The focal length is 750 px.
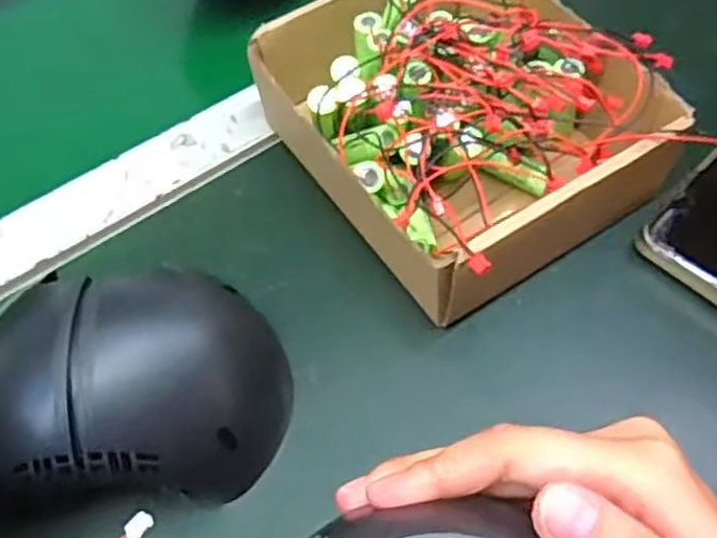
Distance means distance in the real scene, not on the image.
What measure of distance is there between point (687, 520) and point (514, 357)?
5.39 inches

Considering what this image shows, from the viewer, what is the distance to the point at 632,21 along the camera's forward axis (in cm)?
45.4

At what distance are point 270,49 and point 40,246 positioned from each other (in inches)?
5.99

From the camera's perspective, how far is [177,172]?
0.395 m

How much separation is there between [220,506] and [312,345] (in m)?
0.077

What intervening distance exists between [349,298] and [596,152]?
127mm

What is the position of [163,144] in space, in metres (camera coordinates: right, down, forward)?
(-0.105, -0.067, 0.400)

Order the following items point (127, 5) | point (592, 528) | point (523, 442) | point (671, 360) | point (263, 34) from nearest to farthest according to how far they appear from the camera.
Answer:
point (592, 528) → point (523, 442) → point (671, 360) → point (263, 34) → point (127, 5)

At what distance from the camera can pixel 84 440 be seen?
0.854 ft

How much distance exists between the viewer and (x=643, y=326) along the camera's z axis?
33.3 cm

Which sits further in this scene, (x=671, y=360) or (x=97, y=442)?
(x=671, y=360)

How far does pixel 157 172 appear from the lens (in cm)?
39.5

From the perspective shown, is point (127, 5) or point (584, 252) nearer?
point (584, 252)

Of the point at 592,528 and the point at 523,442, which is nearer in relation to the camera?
the point at 592,528

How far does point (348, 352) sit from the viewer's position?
33.2 cm

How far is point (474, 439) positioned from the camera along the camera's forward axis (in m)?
0.217

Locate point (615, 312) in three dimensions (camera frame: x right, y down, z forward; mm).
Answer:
(115, 19, 337)

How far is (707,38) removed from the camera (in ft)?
1.376

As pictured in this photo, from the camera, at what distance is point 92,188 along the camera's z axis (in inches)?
15.42

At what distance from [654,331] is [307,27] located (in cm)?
21.9

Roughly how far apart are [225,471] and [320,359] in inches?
2.49

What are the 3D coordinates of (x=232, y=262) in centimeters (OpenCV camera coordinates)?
(-6.1, -0.3, 36.1)

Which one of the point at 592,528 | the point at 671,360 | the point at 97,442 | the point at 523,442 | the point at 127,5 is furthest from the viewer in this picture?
the point at 127,5
